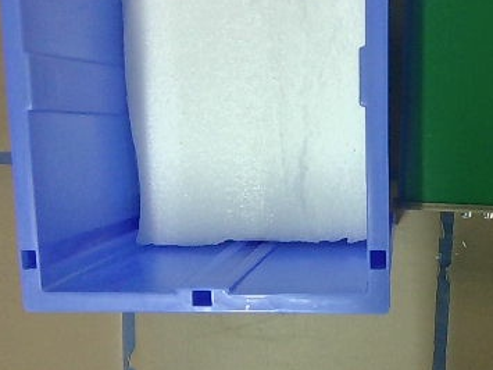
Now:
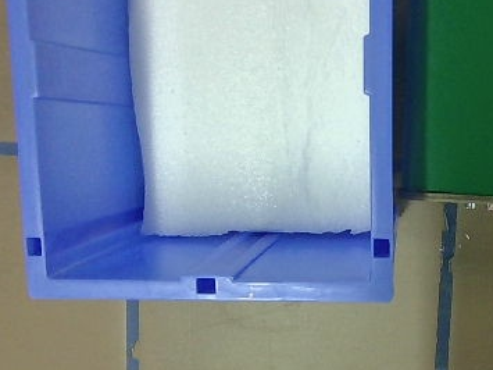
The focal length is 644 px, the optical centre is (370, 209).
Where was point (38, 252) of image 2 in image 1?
[32, 265]
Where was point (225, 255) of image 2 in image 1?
[222, 265]
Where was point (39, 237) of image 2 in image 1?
[34, 249]
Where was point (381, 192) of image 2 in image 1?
[377, 202]
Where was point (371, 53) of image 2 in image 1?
[367, 63]
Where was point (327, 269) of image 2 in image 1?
[323, 279]
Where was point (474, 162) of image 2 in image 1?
[470, 171]
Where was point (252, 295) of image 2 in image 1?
[248, 307]
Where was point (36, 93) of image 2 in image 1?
[31, 105]
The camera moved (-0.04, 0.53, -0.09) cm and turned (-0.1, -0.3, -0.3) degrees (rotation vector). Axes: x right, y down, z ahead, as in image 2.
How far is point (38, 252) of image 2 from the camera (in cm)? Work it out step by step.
In image 1: (32, 265)
Lens distortion: small
Corrected for the turn = (32, 265) rotated by (0.1, 0.3, 0.3) degrees = (36, 262)
Parallax in y = 262 - 252 = 10 px
Pixels from centre = 262 - 209 = 53 px
Depth = (focal length * move down - pixels from centre * move ahead) / parallax = (644 * 0.53 - 53 * (-0.09)) / 10 = (341.32 - (-4.77)) / 10 = 346.09 / 10 = 34.6 cm
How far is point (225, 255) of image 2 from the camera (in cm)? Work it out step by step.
In image 1: (222, 265)
Lens distortion: small
Corrected for the turn = (222, 265) rotated by (0.1, 0.3, 0.3) degrees = (225, 263)
Parallax in y = 263 - 255 = 8 px, too small to triangulate
Depth by eye ≈ 40.3 cm
